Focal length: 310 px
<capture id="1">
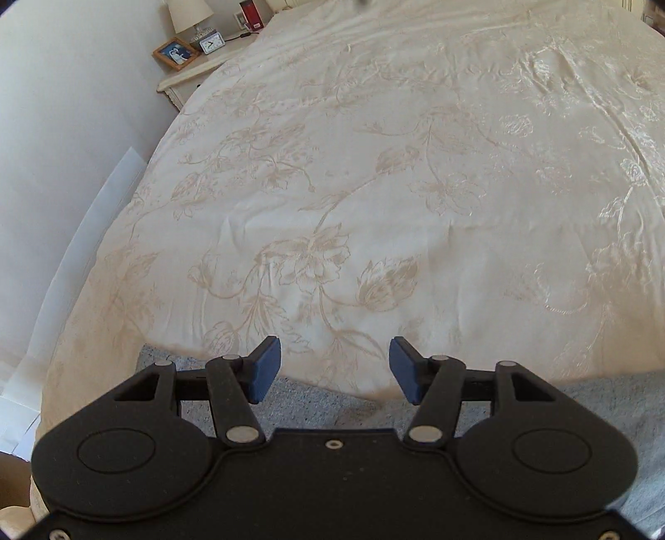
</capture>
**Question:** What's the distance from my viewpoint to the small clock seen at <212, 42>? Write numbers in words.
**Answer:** ninety-eight centimetres

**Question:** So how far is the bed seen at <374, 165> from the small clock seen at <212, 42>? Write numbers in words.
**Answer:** one hundred twenty-four centimetres

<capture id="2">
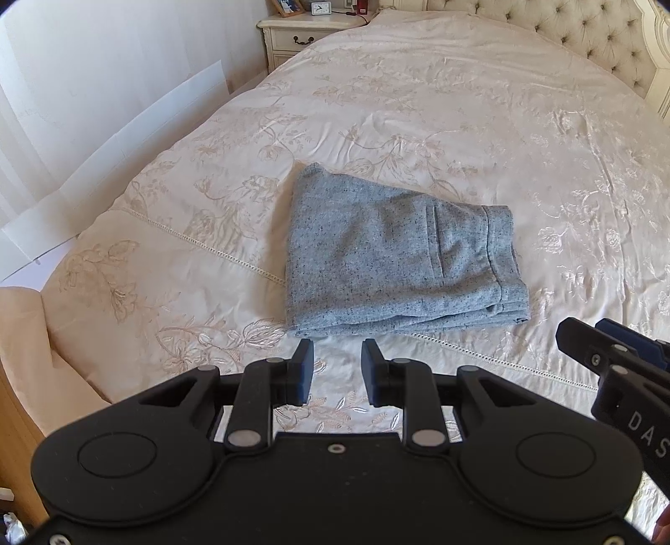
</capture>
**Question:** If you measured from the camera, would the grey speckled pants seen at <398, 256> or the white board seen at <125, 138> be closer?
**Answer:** the grey speckled pants

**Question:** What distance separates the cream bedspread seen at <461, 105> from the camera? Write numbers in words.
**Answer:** sixty centimetres

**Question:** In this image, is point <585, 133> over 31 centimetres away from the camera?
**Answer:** yes

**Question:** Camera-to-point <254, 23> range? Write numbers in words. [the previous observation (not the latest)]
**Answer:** ninety-seven centimetres

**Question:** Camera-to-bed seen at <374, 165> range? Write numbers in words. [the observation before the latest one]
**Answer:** thirty-three centimetres

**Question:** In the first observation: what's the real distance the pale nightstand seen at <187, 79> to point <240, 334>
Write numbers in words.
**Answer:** one hundred twenty-three centimetres

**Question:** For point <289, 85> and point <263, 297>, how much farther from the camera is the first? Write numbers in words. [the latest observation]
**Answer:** twenty-six centimetres

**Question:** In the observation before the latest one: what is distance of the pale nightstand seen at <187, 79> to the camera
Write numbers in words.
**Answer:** ninety-eight centimetres

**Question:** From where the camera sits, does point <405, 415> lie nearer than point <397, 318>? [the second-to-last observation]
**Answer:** yes

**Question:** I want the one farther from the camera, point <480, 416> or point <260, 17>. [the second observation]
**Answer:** point <260, 17>

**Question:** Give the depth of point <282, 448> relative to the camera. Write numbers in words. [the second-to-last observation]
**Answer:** six centimetres

